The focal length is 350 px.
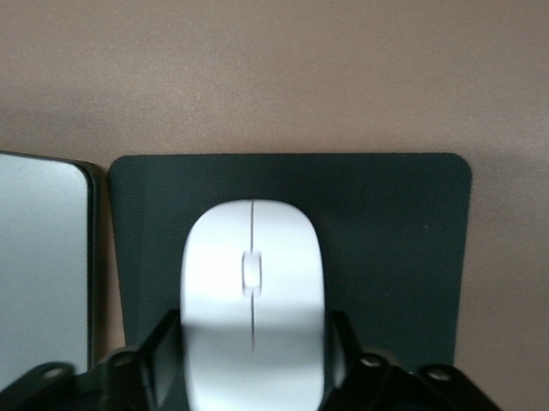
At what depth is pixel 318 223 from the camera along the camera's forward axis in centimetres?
15.7

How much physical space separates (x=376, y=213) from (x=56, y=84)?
6.02 inches

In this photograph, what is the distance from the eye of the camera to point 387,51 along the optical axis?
0.143 meters

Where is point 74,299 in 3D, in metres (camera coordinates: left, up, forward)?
(0.092, -0.043, 0.159)

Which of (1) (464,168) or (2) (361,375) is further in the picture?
(1) (464,168)

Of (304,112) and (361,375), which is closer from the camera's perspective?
(361,375)

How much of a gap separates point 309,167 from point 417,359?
4.22 inches

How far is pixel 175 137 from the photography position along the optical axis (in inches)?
6.09

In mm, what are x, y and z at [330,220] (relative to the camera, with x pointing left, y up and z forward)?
(-25, -7, 157)

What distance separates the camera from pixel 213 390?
136 millimetres

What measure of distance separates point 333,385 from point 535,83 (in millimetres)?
163

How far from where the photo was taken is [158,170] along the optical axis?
157mm

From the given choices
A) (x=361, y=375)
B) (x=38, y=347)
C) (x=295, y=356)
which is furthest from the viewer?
(x=38, y=347)

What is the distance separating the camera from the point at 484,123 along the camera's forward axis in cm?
14.6

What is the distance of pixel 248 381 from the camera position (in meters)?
0.135

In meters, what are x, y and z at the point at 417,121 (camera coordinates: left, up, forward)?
(-0.061, 0.036, 0.147)

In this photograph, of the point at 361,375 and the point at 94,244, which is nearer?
the point at 361,375

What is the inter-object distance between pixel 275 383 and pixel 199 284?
1.94 inches

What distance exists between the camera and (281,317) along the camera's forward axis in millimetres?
136

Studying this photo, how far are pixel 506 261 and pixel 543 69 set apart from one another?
0.272 feet

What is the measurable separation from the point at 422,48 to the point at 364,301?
0.113 metres

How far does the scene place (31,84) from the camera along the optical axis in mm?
154

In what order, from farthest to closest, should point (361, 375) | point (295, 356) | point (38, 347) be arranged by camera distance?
point (38, 347) > point (295, 356) > point (361, 375)
